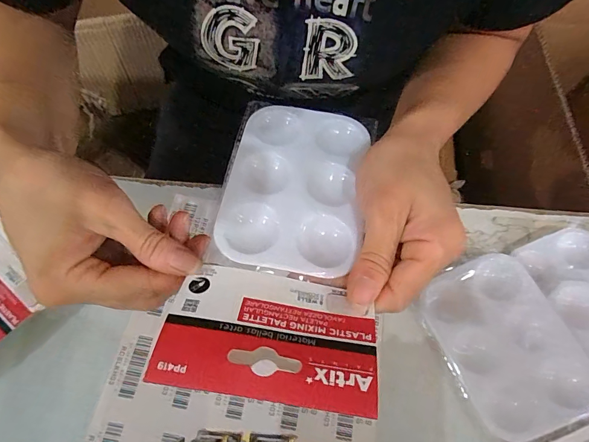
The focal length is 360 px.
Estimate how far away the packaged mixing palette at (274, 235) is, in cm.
21.1
